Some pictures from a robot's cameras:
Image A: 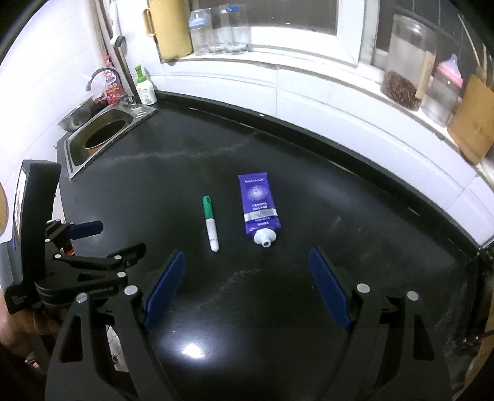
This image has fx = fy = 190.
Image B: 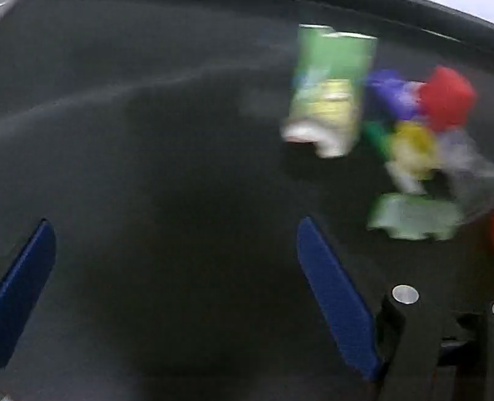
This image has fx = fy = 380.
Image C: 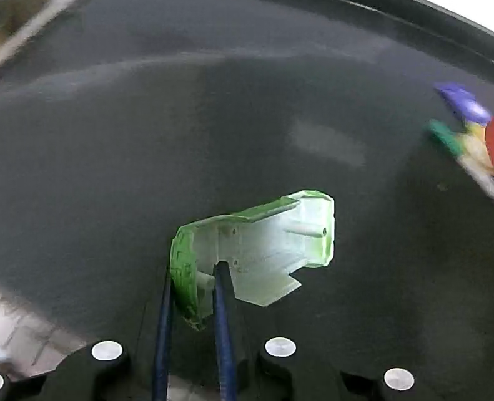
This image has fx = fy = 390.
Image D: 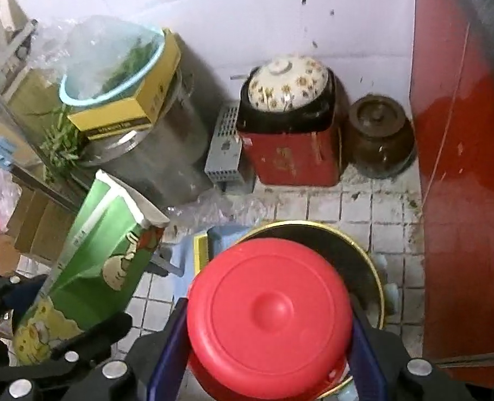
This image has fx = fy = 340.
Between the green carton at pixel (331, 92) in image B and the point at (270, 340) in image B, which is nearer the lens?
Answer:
the point at (270, 340) in image B
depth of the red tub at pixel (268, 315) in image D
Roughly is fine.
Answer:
about 4 inches
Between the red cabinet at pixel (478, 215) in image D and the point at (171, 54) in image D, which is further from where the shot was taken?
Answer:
the point at (171, 54) in image D
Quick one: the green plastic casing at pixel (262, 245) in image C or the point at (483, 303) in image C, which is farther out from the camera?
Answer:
the point at (483, 303) in image C
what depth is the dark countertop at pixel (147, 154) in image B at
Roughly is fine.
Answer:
about 12 inches
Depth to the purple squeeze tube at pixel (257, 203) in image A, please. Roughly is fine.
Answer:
about 12 inches
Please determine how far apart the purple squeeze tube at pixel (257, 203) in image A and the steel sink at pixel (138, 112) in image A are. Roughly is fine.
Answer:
about 24 inches
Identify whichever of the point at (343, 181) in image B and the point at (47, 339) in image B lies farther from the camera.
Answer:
the point at (343, 181) in image B
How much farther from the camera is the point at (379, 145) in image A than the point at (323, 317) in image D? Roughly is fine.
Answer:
7 inches
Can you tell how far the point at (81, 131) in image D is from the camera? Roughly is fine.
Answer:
about 33 inches
